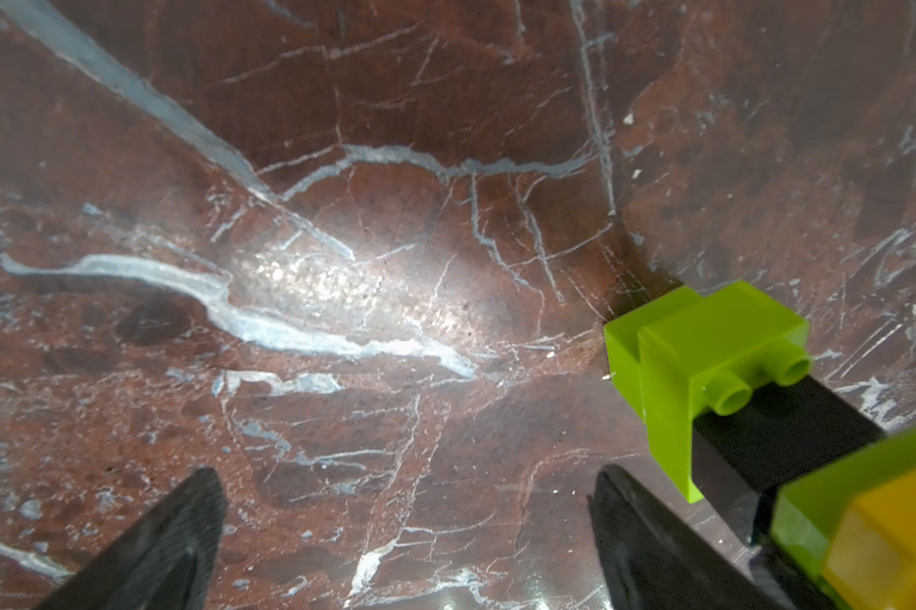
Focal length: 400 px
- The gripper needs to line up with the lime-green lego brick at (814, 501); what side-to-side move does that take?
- Right by 80 millimetres.
